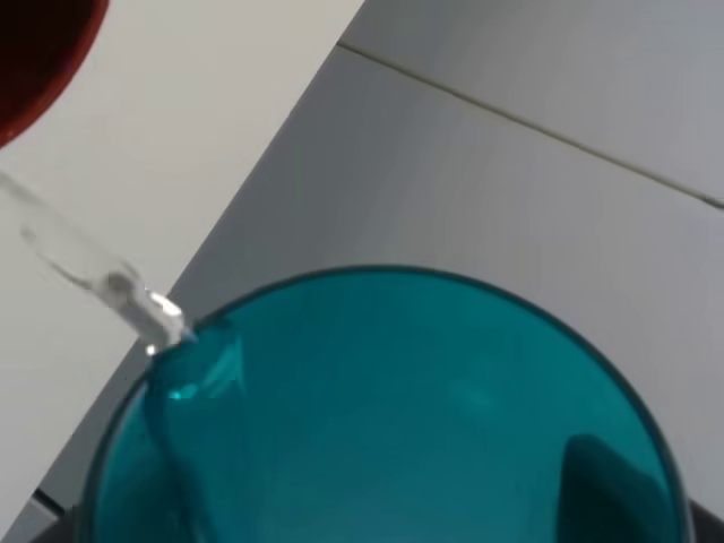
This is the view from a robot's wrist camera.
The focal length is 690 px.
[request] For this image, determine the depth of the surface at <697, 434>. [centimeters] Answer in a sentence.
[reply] From where the picture was taken, the surface at <697, 434> is about 42.2 cm away.
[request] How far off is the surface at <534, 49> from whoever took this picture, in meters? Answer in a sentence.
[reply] The surface at <534, 49> has a depth from the camera of 0.489 m.
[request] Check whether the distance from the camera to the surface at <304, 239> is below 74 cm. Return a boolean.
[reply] True
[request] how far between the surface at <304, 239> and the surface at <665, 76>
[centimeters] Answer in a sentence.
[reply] The 3D distance between the surface at <304, 239> and the surface at <665, 76> comes to 27.0 cm.
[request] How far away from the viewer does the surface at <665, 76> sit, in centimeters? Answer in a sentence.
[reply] In camera coordinates, the surface at <665, 76> has a depth of 47.4 cm.
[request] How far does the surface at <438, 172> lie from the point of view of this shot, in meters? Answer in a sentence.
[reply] Measured from the camera, the surface at <438, 172> is 0.473 m away.
